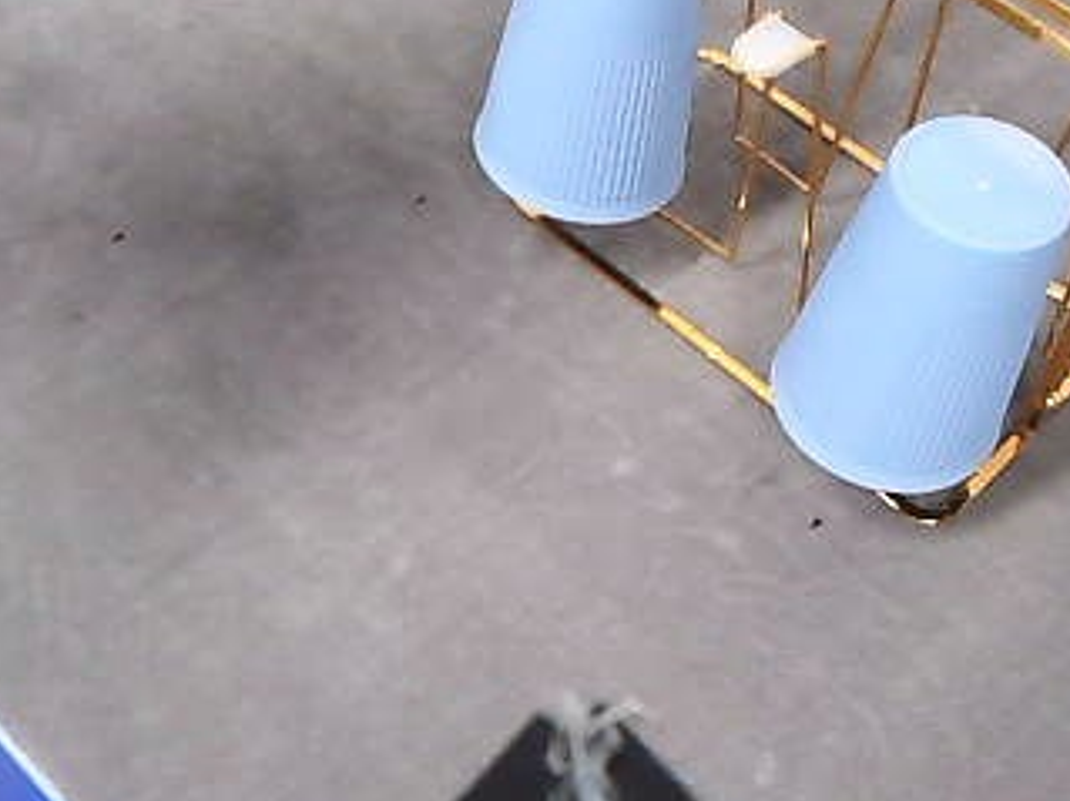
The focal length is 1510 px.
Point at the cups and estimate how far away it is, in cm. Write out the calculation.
Position in the image: (595, 35)
Edges: (508, 17), (697, 64)
Apparent size = √((697 − 508)² + (64 − 17)²) = 195 px
Actual size ≈ 6.5 cm
Distance = focal length × actual size / apparent size = 1510 × 6.5 / 195 = 50.3 cm
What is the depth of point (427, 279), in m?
0.60
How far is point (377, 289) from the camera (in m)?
0.59
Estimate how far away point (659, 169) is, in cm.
54.3
